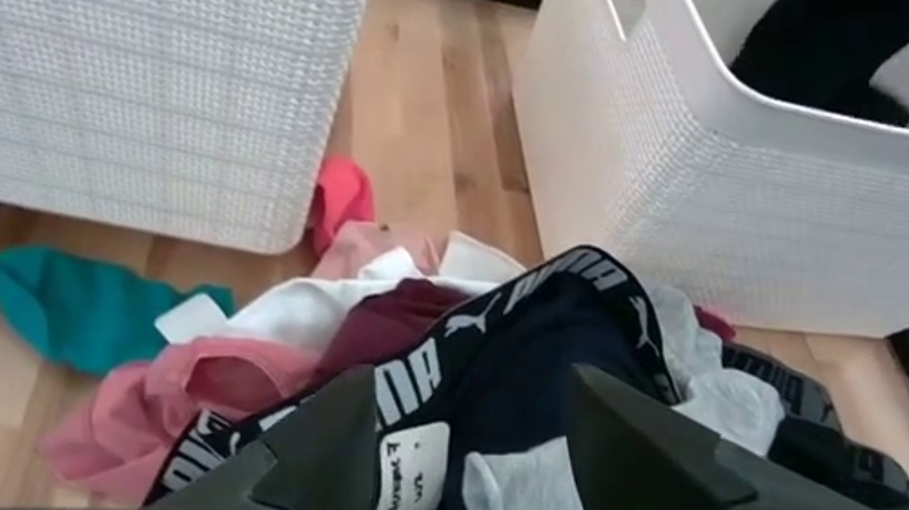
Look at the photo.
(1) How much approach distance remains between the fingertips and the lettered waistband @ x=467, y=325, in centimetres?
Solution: 13.6
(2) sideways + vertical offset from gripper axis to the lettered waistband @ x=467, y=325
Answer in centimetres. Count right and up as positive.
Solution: [1.4, -4.7]
